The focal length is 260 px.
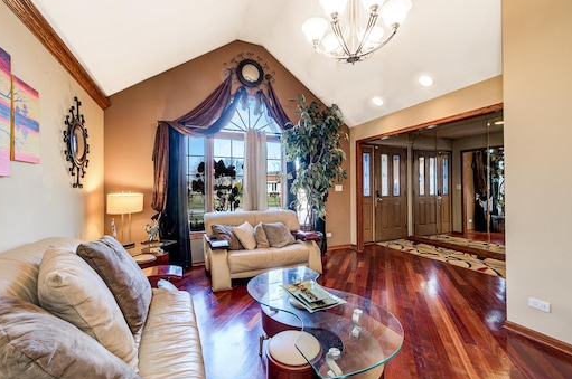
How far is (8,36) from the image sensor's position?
1.41m

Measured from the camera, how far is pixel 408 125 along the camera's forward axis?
3.98m

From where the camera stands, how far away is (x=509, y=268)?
7.80 ft

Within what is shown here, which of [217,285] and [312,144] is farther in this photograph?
[312,144]

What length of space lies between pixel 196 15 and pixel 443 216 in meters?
6.46

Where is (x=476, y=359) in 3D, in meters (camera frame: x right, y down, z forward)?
(1.34, 1.20, 1.93)

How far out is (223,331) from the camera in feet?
7.32

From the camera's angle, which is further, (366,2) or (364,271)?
(364,271)

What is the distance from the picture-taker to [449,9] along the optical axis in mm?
2584

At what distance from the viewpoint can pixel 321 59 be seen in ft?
12.5

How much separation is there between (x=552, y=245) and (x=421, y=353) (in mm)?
1322

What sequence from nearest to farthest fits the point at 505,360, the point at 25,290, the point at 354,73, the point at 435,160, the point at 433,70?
the point at 25,290
the point at 505,360
the point at 433,70
the point at 354,73
the point at 435,160

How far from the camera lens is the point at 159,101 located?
372 cm

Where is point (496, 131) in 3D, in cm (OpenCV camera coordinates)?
(373, -105, 478)

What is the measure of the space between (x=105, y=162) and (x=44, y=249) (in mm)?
2435

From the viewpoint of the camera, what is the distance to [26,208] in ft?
5.23

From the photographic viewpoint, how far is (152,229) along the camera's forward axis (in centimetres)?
318

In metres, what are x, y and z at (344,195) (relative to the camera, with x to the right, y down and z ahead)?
(1.12, 0.10, 5.16)

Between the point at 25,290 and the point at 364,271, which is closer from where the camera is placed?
the point at 25,290

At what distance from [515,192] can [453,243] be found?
11.3 feet

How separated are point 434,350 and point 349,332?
0.88 m

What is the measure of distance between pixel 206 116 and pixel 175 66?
86 cm

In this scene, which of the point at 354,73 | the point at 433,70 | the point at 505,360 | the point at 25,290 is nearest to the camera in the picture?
the point at 25,290
